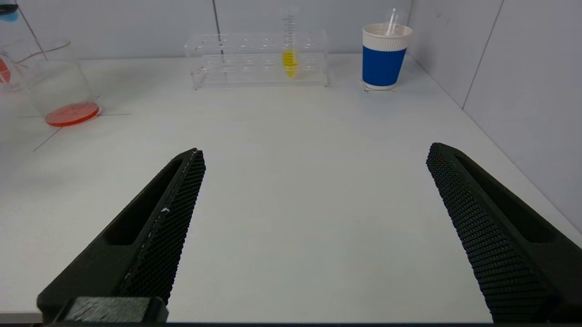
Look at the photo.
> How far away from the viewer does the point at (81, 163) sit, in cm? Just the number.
35.8
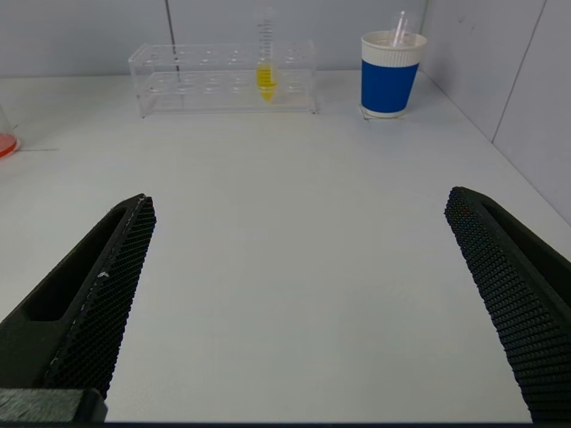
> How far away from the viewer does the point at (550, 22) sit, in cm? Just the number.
35.9
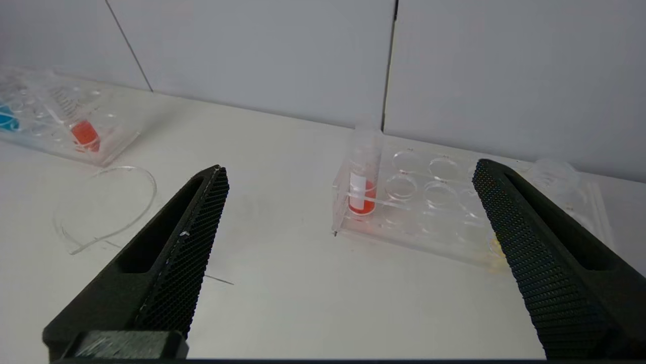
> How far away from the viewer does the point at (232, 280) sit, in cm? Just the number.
32.8
